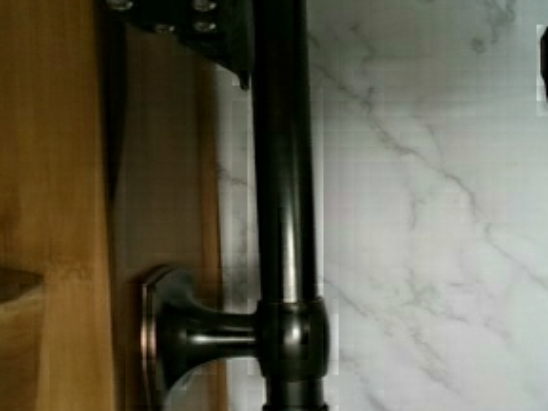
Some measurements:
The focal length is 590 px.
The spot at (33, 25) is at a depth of 175 millimetres.
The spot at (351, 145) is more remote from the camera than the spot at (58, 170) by 111 millimetres.
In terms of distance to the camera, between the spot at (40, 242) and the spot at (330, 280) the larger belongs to the spot at (330, 280).
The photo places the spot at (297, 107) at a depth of 208 millimetres.
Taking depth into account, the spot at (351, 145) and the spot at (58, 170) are 152 millimetres apart.
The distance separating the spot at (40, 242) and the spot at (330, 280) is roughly 152 millimetres.
